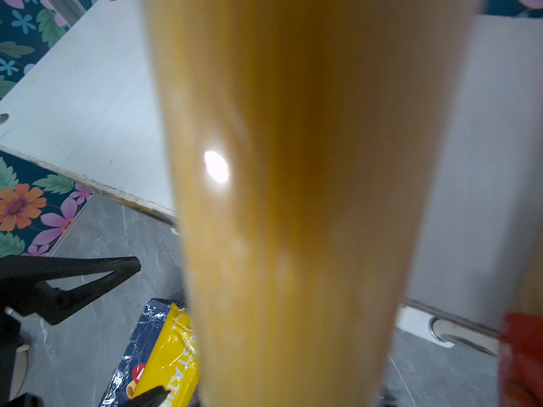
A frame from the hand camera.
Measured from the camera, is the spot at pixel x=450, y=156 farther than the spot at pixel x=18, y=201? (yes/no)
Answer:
No
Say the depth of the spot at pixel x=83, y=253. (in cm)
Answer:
55.5 cm
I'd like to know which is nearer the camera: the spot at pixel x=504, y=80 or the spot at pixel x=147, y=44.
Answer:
The spot at pixel x=504, y=80
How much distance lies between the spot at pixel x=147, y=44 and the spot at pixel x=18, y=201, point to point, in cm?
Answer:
59.0 cm
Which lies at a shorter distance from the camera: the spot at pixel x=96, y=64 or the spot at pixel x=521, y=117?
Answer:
The spot at pixel x=521, y=117
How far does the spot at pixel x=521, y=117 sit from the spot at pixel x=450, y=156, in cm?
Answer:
4.9 cm
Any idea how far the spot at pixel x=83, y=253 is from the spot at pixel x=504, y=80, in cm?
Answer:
73.9 cm
